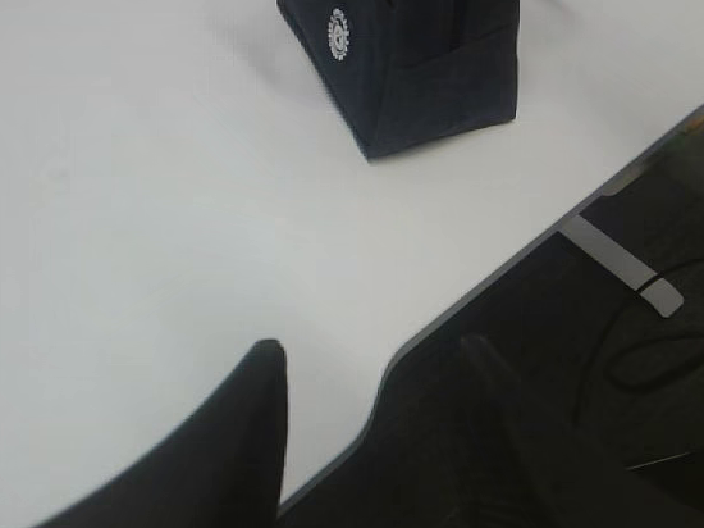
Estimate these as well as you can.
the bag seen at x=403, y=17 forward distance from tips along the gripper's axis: 29.6 centimeters
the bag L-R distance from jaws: right: 2.3 centimeters
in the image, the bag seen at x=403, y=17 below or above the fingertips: above
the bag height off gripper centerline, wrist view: up: 5.2 centimeters
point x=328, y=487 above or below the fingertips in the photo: below
